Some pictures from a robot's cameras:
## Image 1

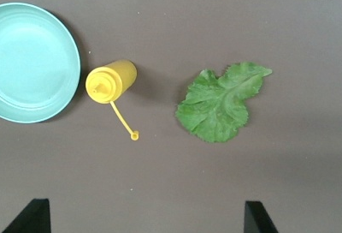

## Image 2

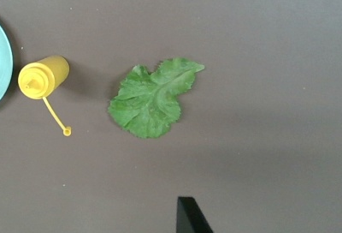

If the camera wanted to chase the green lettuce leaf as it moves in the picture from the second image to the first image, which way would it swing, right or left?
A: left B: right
B
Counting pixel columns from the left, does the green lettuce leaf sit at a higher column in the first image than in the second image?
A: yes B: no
A
